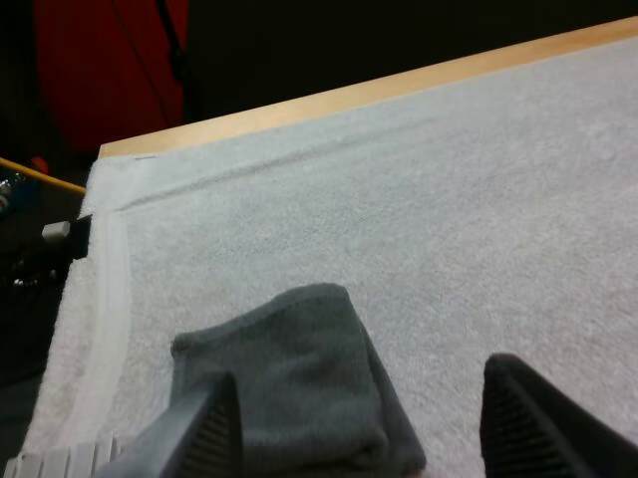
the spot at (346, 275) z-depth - 21in
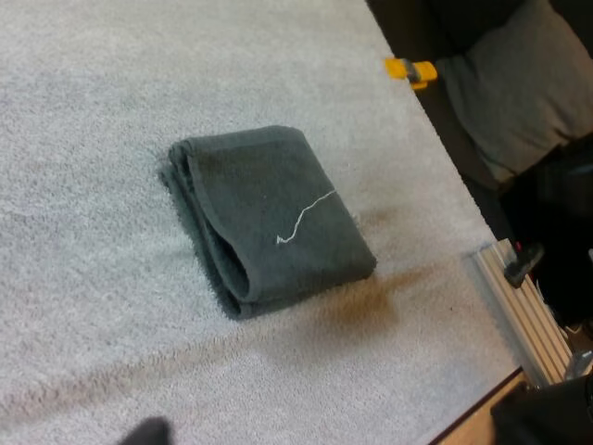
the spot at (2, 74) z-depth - 15in
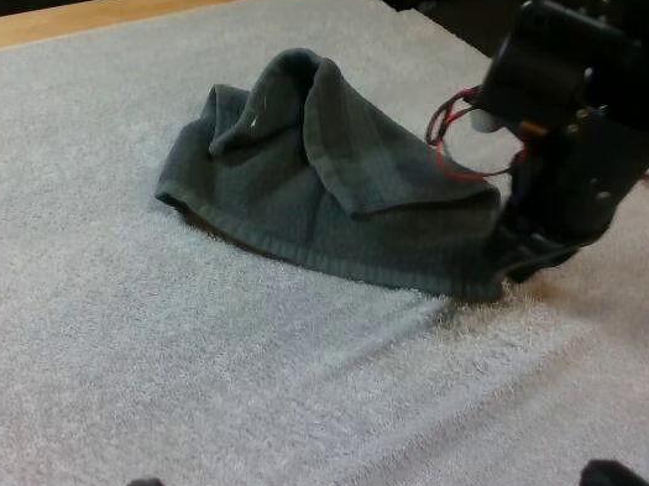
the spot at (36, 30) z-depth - 29in
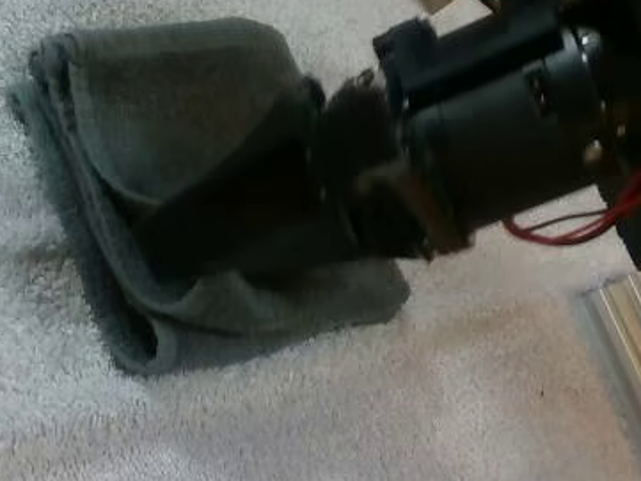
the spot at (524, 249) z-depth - 24in
